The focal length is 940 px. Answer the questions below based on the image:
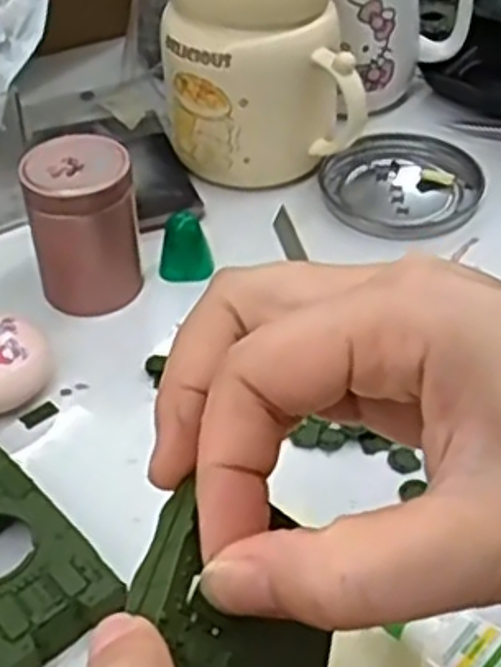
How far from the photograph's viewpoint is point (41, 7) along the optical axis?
1.438ft

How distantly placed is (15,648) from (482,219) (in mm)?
284

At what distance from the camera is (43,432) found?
0.359 m

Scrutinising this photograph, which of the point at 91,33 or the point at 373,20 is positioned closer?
the point at 373,20

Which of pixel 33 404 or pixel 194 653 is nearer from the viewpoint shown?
pixel 194 653

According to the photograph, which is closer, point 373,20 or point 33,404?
point 33,404

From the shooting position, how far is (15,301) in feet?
1.373

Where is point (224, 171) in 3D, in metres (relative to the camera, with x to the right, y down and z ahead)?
(-0.013, -0.080, 0.459)

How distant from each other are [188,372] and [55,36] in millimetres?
442

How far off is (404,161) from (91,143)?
0.561 feet

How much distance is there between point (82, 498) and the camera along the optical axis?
0.346 metres

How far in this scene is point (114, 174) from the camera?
37.2 centimetres

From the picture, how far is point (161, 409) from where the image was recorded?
0.699 feet

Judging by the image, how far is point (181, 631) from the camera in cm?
18.7

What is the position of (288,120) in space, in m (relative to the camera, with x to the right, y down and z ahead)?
(0.018, -0.101, 0.442)

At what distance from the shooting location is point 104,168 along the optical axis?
374mm

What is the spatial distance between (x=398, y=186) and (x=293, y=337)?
0.971 feet

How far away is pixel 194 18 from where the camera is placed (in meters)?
0.421

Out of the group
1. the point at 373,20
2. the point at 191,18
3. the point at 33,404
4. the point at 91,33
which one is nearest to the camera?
the point at 33,404

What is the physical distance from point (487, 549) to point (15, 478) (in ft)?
0.633

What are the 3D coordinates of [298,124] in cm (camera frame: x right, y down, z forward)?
(2.3, -10.1, 44.7)

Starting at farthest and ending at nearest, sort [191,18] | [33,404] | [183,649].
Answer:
[191,18]
[33,404]
[183,649]
